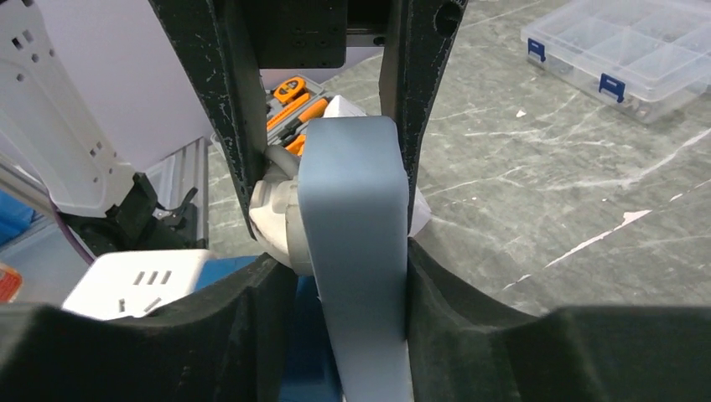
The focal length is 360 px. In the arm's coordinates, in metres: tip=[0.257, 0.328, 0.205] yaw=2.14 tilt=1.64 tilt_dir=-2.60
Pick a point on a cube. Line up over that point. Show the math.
Cube: pixel (356, 234)
Going straight down, the gripper lands at: (348, 244)
Error right in the image ~ 0.021 m
Error up in the image ~ -0.031 m (measured in the arm's xy plane; from this camera angle, the point appears above the landing spot)
Image right, in the arm's axes = (cos(yaw), sin(yaw)) = (cos(2.14), sin(2.14)) = (-0.539, 0.842)
Image up, in the arm's axes = (-sin(yaw), cos(yaw)) = (-0.842, -0.539)
Move = error right * image right + error up * image up = 0.021 * (-0.539, 0.842) + (-0.031) * (-0.842, -0.539) = (0.015, 0.034) m
Goal = tip + move = (0.257, 0.328) + (0.015, 0.034) = (0.272, 0.362) m
Length of the move = sqrt(0.015**2 + 0.034**2) = 0.037 m
Lined up already (within 0.02 m)? 0.037 >= 0.02, so no
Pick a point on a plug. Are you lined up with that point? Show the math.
Plug: pixel (277, 209)
Going straight down, the gripper lands at: (348, 244)
Error right in the image ~ -0.006 m
Error up in the image ~ -0.014 m (measured in the arm's xy plane; from this camera angle, the point appears above the landing spot)
Image right, in the arm's axes = (cos(yaw), sin(yaw)) = (cos(2.14), sin(2.14)) = (-0.539, 0.842)
Image up, in the arm's axes = (-sin(yaw), cos(yaw)) = (-0.842, -0.539)
Move = error right * image right + error up * image up = -0.006 * (-0.539, 0.842) + (-0.014) * (-0.842, -0.539) = (0.015, 0.002) m
Goal = tip + move = (0.257, 0.328) + (0.015, 0.002) = (0.272, 0.330) m
Length of the move = sqrt(0.015**2 + 0.002**2) = 0.015 m
Lined up (within 0.02 m)? 0.015 < 0.02, so yes
